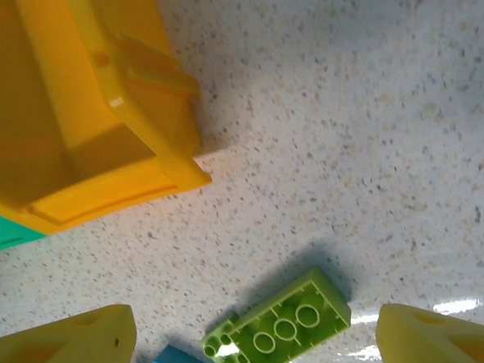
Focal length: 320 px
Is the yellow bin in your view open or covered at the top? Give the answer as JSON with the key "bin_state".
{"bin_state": "open"}
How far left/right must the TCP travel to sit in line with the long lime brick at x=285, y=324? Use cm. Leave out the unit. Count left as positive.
-1.8
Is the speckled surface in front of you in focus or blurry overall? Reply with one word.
Focused
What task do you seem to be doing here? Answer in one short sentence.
I seem to be picking up toy bricks, perhaps to put them in a bin.
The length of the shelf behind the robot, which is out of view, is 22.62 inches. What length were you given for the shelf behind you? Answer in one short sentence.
The shelf behind me is 22.62 inches long.
